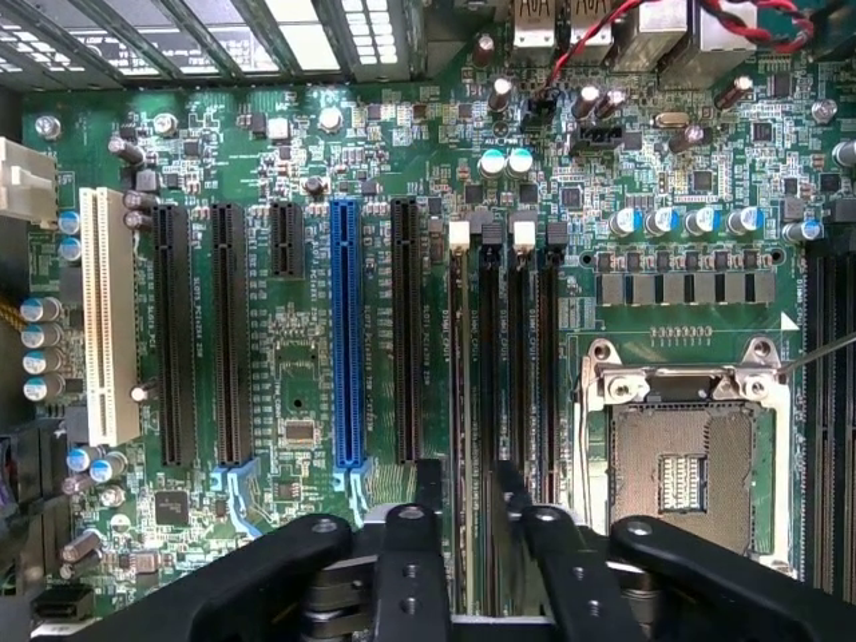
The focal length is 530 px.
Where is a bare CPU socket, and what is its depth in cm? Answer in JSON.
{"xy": [682, 468], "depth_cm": 18.4}
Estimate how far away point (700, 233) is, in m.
0.181
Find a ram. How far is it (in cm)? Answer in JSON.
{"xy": [463, 361], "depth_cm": 18.4}
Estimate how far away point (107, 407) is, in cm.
17.4
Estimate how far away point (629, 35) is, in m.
0.160
